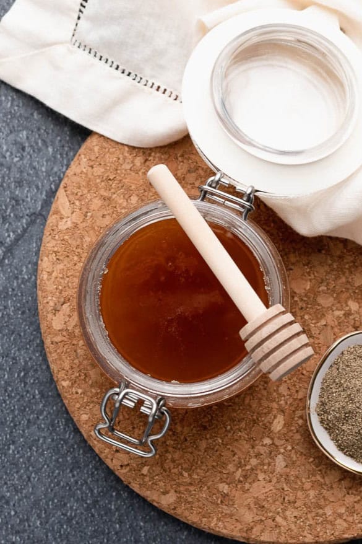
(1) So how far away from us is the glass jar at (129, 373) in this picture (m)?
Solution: 0.467 m.
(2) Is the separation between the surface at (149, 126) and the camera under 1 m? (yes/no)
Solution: Yes.
